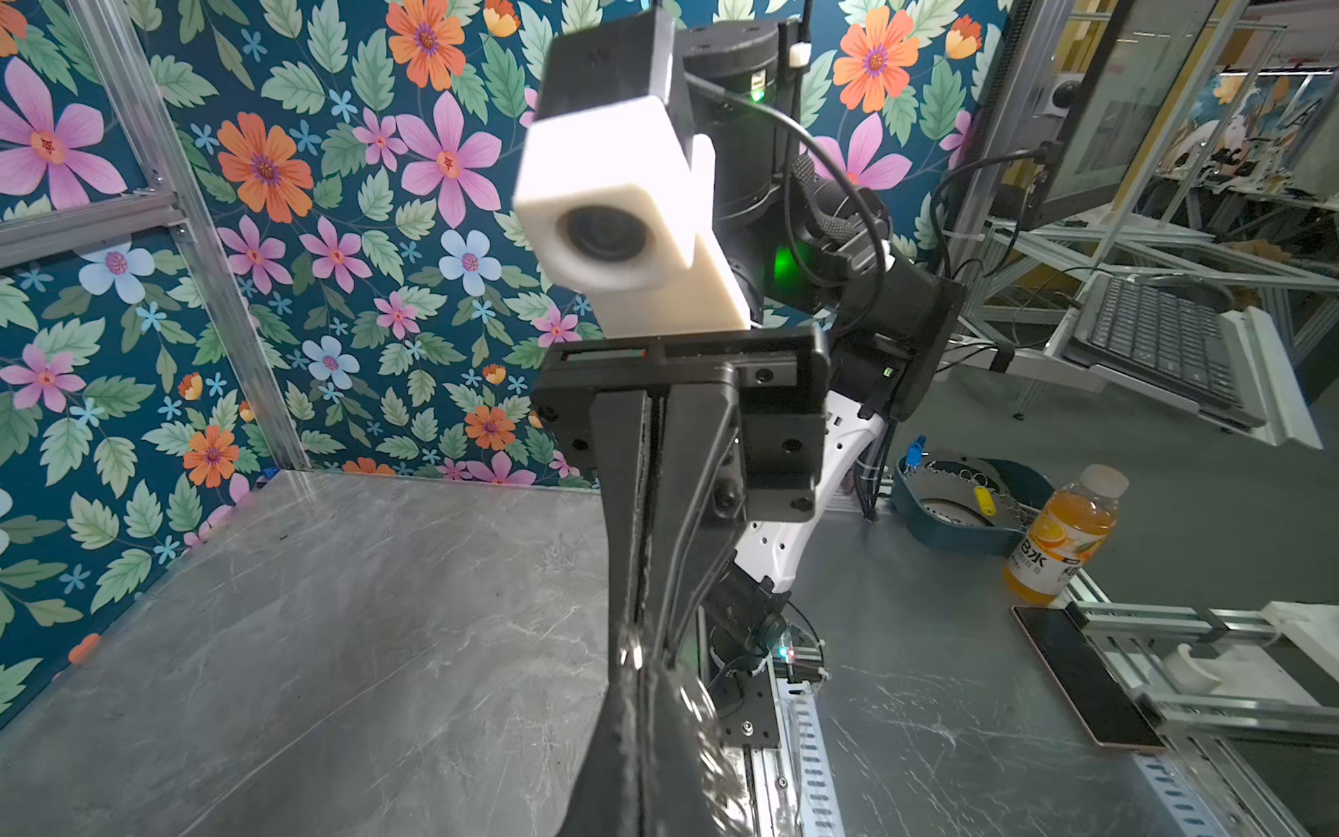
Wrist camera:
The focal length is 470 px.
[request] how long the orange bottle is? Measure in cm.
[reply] 19.8
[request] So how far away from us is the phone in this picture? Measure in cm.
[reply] 52.5
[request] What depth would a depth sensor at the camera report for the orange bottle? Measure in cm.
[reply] 58.8
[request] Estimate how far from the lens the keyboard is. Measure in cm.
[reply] 48.9
